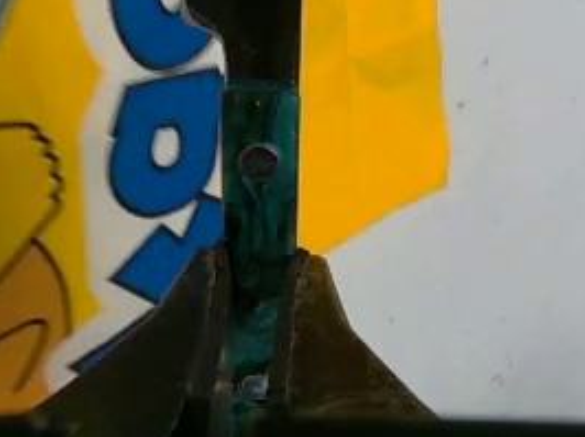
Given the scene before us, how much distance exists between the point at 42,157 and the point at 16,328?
0.170ft

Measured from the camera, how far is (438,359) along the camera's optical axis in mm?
422

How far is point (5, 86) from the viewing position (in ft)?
0.725

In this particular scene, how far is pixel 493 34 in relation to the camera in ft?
1.199

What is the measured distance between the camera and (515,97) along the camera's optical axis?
1.292 feet

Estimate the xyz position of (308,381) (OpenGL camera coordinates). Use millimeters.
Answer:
(2, -16, -89)

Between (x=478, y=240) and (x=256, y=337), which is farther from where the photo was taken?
(x=478, y=240)

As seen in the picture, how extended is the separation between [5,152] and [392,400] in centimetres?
17.1

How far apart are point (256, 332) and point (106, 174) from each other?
0.128 meters

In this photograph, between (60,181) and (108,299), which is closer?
(60,181)

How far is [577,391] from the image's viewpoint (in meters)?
0.559

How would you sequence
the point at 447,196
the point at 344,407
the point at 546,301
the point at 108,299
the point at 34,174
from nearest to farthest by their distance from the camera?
the point at 344,407, the point at 34,174, the point at 108,299, the point at 447,196, the point at 546,301

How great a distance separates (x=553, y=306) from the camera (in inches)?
19.42

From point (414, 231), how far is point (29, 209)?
7.19 inches

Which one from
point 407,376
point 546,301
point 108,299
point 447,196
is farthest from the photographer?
point 546,301

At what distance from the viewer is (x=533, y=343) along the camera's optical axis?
49.0cm

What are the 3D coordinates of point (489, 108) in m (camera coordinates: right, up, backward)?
(0.088, 0.049, -0.382)

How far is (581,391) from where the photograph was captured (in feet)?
1.853

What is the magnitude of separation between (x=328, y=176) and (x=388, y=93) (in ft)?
0.132

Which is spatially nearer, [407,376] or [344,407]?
[344,407]

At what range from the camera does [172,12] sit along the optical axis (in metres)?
0.246

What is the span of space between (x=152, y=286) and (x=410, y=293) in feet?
0.474

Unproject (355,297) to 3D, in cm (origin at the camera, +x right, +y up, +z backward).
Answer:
(2.6, -3.2, -35.9)
